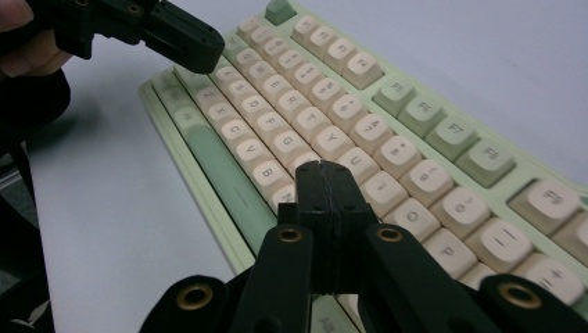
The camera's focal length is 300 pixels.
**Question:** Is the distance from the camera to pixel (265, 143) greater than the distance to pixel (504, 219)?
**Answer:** yes

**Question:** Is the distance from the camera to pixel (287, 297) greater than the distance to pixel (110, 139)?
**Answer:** no

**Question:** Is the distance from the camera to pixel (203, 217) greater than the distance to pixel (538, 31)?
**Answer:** no

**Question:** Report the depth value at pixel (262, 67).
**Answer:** approximately 20.1 centimeters

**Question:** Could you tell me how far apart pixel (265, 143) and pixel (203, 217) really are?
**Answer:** approximately 5.8 centimeters

